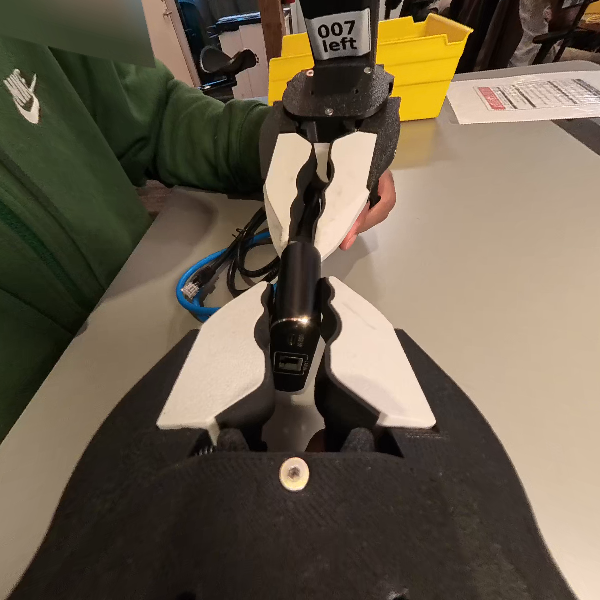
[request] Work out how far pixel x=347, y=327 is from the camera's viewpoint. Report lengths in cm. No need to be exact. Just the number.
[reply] 9
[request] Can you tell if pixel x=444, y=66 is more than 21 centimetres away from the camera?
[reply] Yes
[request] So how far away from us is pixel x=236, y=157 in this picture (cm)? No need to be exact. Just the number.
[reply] 32
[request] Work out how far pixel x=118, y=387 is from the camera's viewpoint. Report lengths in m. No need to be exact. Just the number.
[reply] 0.20
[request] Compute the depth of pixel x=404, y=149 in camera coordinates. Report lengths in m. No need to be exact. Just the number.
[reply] 0.38
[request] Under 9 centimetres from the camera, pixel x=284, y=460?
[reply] Yes
